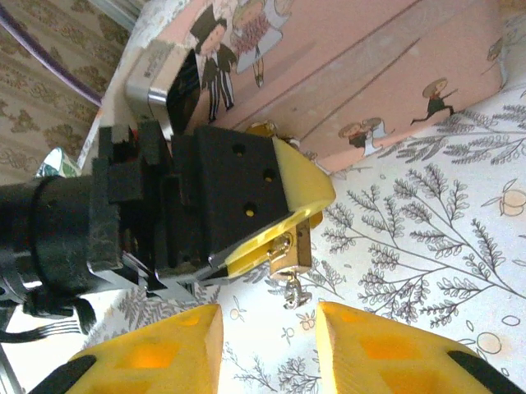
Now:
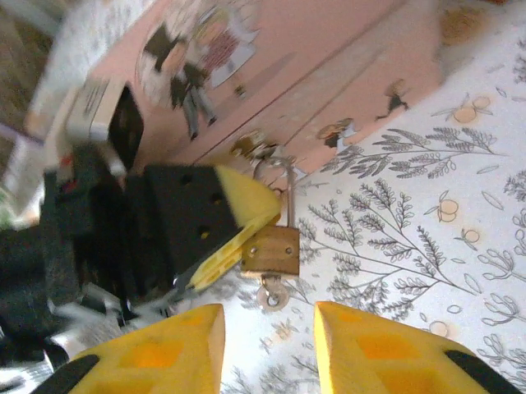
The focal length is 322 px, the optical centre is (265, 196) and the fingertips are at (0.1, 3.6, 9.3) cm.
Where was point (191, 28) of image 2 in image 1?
[232, 10]
